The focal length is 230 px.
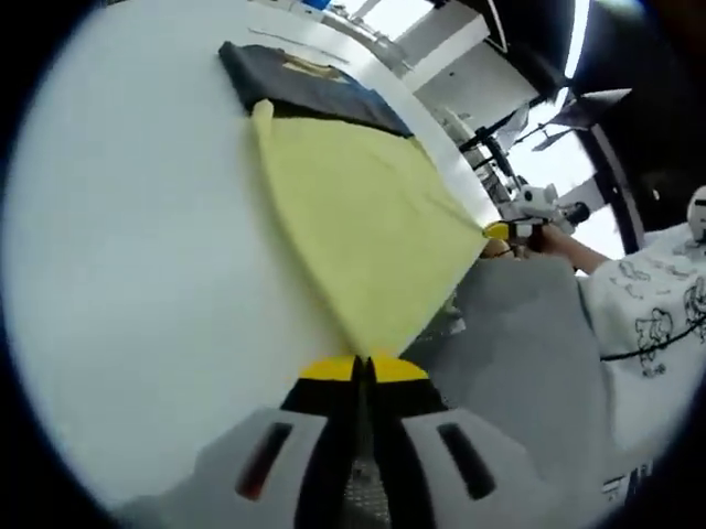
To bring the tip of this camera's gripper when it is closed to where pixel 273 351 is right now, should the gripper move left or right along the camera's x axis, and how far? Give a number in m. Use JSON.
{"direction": "left", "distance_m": 0.045}

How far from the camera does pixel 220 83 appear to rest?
6.12 inches

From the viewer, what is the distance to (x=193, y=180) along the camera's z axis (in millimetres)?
114

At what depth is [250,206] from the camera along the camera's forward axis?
0.449ft

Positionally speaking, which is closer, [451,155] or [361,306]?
[361,306]

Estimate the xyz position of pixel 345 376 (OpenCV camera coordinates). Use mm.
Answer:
(-7, 53, 96)

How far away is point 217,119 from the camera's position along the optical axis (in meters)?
0.14

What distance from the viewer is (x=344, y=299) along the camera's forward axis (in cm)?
15.5

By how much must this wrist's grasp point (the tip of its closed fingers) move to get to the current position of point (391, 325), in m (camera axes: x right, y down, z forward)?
(0.025, 0.001, 0.047)

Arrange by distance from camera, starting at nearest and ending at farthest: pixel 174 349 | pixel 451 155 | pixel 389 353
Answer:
pixel 174 349, pixel 389 353, pixel 451 155

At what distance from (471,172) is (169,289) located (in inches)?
33.04

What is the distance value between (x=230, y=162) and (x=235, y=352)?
126 mm

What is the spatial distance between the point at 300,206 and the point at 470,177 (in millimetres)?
640

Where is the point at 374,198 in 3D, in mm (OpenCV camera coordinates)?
(13, -59, 226)

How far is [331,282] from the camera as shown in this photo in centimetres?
15.5

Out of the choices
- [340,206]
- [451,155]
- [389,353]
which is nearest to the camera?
[389,353]

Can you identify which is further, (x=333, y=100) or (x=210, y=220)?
(x=333, y=100)

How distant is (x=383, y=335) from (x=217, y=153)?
0.591 feet

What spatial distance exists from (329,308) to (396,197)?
0.528 ft

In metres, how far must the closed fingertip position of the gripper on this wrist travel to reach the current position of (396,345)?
0.05

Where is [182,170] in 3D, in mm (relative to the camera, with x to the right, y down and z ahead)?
(-117, -58, 110)

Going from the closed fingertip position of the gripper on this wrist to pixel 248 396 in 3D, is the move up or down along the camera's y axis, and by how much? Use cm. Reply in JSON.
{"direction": "down", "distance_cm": 1.9}

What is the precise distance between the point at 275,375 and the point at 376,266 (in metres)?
0.12

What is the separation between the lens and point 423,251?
246mm

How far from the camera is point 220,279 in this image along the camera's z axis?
107 mm

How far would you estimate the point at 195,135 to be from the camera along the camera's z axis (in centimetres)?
12.3
